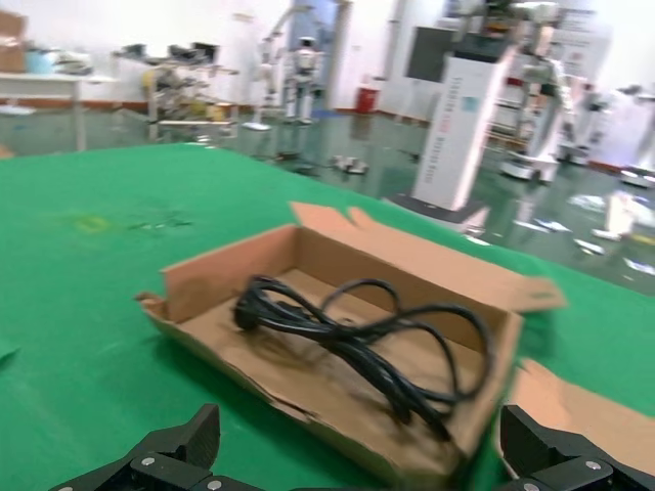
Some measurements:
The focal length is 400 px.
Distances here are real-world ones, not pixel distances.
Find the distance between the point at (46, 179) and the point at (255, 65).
5.43 m

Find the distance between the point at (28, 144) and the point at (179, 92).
1.66 m

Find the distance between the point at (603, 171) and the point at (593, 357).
6.60 m

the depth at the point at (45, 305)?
0.34 m

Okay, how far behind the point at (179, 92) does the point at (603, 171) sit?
1.33 m

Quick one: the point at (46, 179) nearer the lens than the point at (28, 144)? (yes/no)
yes

